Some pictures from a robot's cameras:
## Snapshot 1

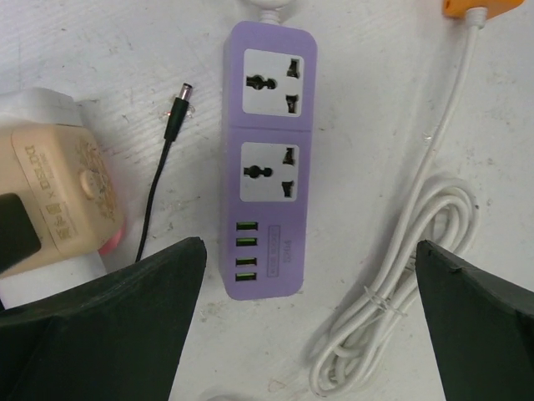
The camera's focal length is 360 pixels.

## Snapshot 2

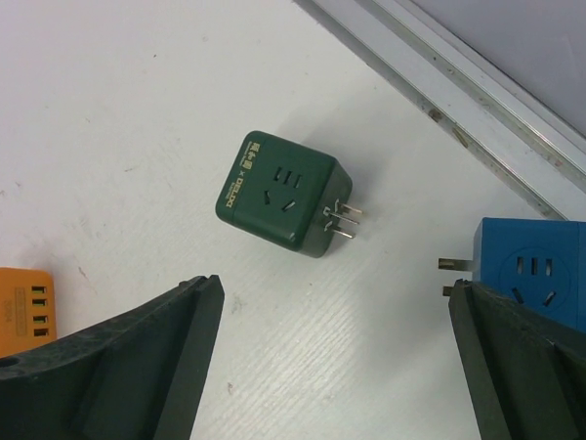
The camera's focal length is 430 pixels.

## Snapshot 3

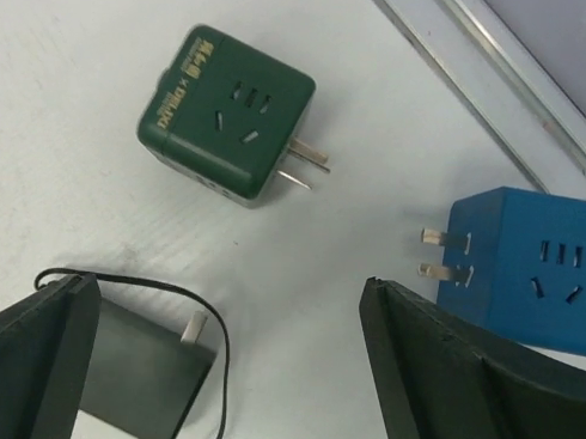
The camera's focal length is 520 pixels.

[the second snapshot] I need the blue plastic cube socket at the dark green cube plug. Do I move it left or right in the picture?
left

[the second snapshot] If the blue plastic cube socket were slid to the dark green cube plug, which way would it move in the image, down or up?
up

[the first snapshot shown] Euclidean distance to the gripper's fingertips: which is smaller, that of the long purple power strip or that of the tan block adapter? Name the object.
long purple power strip

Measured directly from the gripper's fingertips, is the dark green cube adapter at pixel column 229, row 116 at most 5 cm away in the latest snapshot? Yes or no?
no

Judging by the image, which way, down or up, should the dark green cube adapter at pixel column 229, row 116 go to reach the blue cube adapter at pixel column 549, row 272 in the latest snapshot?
down

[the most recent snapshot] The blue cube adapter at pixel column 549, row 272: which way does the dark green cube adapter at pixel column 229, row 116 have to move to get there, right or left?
right

